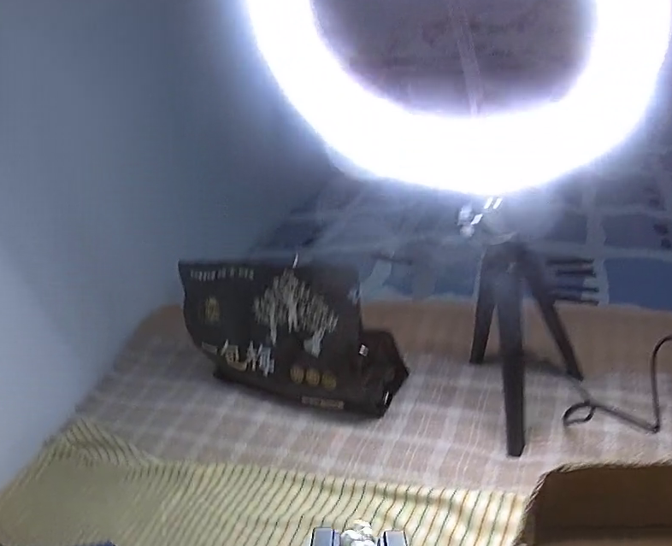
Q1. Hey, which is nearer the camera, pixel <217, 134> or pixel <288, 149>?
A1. pixel <217, 134>

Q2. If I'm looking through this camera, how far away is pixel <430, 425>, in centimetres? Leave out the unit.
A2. 45.3

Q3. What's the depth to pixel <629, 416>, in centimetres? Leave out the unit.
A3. 39.5

